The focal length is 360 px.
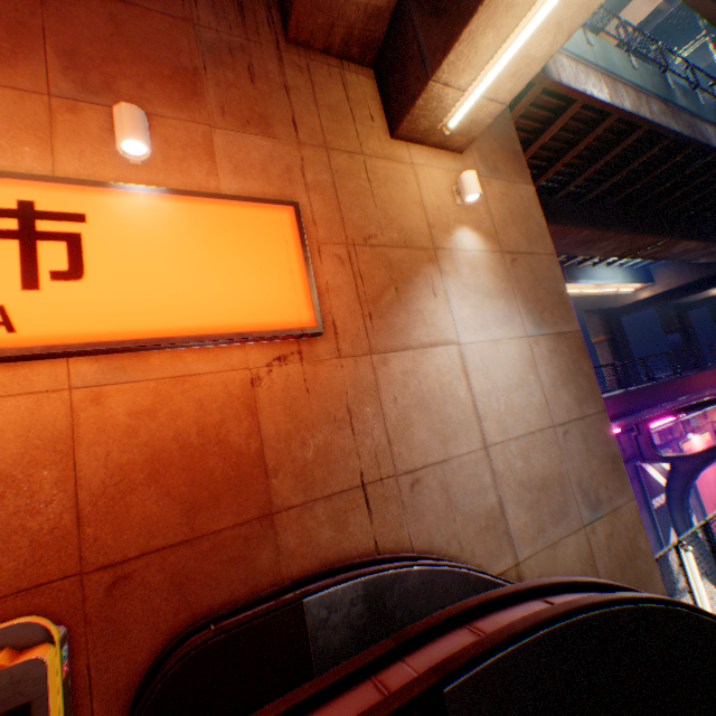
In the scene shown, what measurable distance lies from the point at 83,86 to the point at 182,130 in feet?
3.18

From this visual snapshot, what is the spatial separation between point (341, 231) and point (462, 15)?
2.79m

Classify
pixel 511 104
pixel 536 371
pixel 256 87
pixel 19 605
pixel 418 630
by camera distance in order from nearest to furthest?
pixel 418 630, pixel 19 605, pixel 256 87, pixel 536 371, pixel 511 104

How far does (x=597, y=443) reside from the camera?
6.04 meters

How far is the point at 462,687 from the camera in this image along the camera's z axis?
4.66 feet

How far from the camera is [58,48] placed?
12.3ft

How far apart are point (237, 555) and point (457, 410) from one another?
313 centimetres

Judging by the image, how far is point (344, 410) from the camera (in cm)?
416

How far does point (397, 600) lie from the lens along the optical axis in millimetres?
3377

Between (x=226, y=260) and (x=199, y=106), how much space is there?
212cm

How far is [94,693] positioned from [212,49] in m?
6.75

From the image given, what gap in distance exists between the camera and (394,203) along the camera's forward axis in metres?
5.34

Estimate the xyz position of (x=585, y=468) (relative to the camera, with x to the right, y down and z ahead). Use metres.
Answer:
(3.66, 1.77, 5.75)

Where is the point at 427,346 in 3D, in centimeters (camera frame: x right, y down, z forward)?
(97, -16, 495)

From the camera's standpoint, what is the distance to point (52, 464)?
2.92 metres

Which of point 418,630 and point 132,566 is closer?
point 418,630

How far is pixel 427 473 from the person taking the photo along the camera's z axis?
4.45 metres

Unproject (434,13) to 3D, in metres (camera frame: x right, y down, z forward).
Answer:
(0.98, -4.39, 4.57)

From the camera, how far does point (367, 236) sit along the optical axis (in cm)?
495

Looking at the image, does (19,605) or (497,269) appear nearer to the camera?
(19,605)

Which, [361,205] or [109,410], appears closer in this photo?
[109,410]

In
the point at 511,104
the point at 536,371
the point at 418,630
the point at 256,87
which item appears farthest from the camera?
the point at 511,104

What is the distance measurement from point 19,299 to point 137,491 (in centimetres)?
186
